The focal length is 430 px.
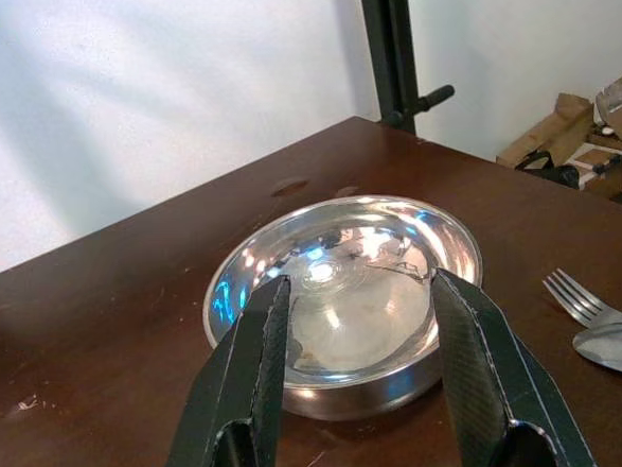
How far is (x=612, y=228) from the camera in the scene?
0.312 m

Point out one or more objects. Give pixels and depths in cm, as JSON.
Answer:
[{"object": "bowl", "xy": [342, 284], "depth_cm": 29.2}]

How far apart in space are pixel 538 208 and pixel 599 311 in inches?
4.74

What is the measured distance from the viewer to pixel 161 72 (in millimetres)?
740

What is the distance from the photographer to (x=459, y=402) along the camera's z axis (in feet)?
0.276

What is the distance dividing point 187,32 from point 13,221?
43.4cm

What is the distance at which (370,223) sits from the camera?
0.302m

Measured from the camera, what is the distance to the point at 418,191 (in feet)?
1.378

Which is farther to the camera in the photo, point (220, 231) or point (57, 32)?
point (57, 32)

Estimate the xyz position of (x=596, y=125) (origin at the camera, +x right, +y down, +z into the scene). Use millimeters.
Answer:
(832, -314, 1201)

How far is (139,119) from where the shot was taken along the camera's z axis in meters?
0.754

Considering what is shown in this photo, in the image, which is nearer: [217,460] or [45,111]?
[217,460]

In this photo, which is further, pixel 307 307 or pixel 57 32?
pixel 57 32

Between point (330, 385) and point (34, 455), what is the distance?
0.217m

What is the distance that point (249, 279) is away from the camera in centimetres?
28.7

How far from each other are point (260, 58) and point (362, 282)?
655mm

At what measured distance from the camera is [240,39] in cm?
78.0

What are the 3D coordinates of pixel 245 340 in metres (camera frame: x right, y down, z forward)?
(-0.012, 0.020, 0.081)
